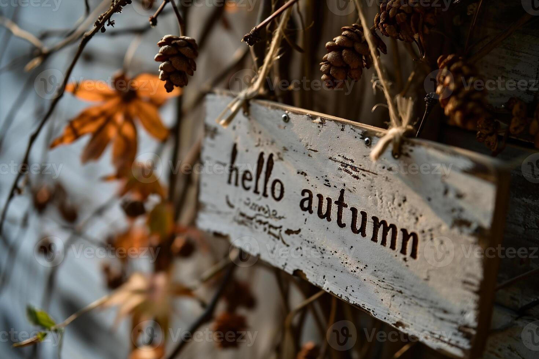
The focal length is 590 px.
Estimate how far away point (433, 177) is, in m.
0.23
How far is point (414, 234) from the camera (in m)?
0.24
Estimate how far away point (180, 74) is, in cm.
26.9
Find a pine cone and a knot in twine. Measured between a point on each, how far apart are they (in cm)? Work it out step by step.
Pine cone: pixel (461, 96), depth ≈ 22.1 cm
Knot in twine: pixel (395, 128), depth ≈ 24.0 cm
Difference across the image ≈ 2.3 cm
Depth difference = 24.0 − 22.1 = 1.9 cm
Straight-line distance = √(difference across the image² + depth difference²) = √(2.3² + 1.9²) = 3.0 cm
